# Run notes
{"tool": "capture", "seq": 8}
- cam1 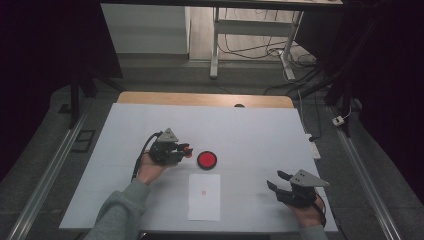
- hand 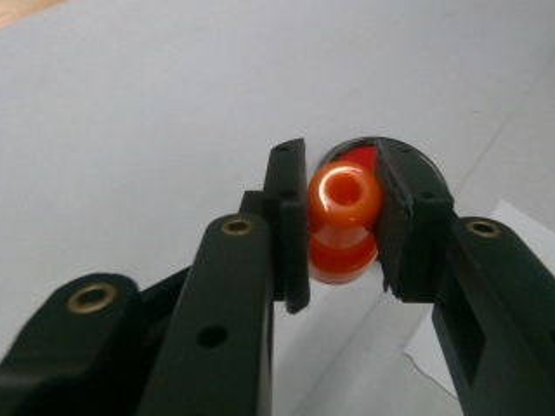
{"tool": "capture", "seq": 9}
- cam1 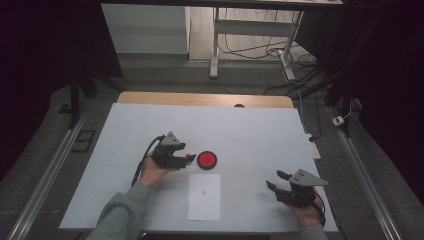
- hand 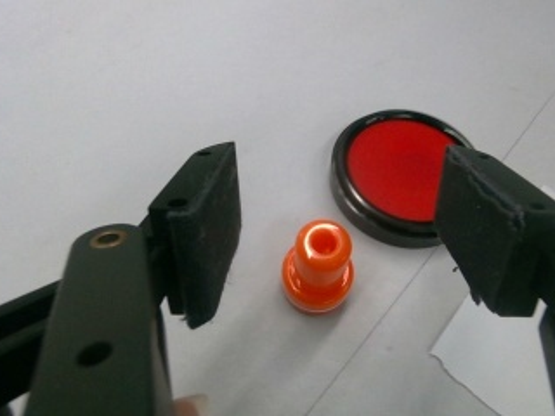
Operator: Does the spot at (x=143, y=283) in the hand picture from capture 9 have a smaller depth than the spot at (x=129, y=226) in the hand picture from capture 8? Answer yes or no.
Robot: yes
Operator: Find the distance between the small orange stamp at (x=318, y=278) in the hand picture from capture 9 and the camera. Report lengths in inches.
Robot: approx. 4.7 inches
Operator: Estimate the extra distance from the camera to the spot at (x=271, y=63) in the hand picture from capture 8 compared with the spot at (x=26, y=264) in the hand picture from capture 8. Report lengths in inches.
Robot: approx. 3.1 inches
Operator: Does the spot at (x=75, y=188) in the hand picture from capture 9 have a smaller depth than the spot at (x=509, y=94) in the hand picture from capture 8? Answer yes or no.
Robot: yes
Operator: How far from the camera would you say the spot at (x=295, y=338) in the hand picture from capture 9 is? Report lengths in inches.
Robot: approx. 5.2 inches
